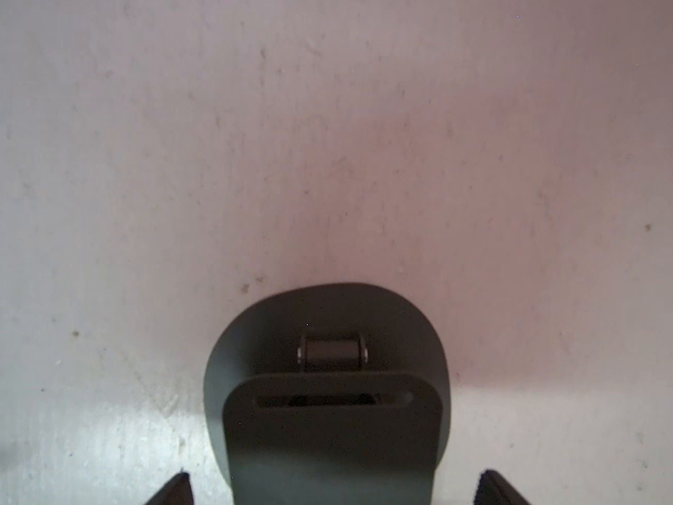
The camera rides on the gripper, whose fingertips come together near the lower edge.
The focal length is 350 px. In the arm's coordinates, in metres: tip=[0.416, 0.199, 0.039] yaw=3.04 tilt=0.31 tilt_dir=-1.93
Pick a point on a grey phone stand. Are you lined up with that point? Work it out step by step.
Grey phone stand: pixel (331, 440)
Where the gripper would land: (341, 489)
Error right in the image ≈ -0.003 m
Error up in the image ≈ 0.015 m
Image right, in the arm's axes = (cos(yaw), sin(yaw)) = (cos(3.04), sin(3.04)) = (-0.995, 0.101)
Image up, in the arm's axes = (-sin(yaw), cos(yaw)) = (-0.101, -0.995)
Move = error right × image right + error up × image up = -0.003 × (-0.995, 0.101) + 0.015 × (-0.101, -0.995) = (0.001, -0.015) m
New position = tip + move = (0.416, 0.199) + (0.001, -0.015) = (0.417, 0.184) m
Distance to move = √(0.001² + (-0.015)²) = 0.015 m
Lined up (within 0.02 m)? 0.015 < 0.02, so yes
